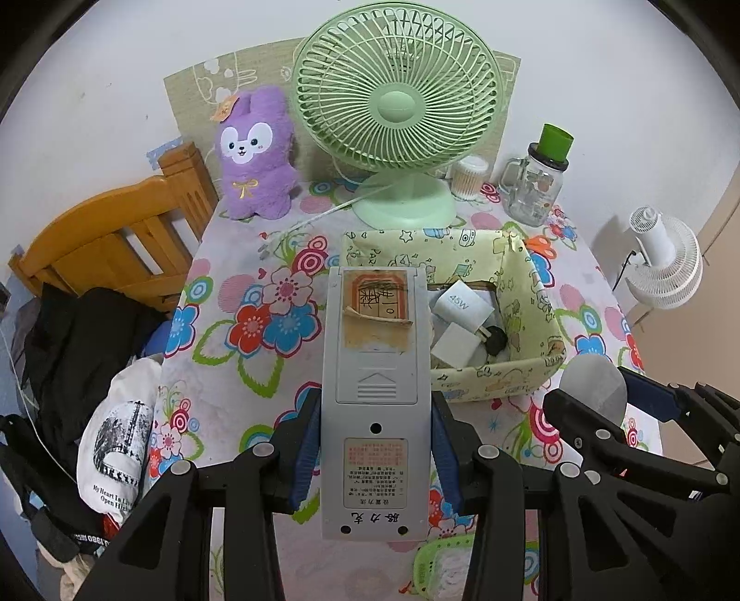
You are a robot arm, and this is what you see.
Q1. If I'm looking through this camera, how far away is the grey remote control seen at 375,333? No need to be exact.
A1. 12 cm.

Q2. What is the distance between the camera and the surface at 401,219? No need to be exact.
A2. 41 cm.

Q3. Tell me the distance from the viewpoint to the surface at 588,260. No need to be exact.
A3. 40 cm.

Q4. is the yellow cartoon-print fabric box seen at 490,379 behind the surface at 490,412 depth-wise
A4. No.

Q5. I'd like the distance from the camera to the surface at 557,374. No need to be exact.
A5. 30 cm.

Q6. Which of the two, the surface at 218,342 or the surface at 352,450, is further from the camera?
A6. The surface at 218,342.

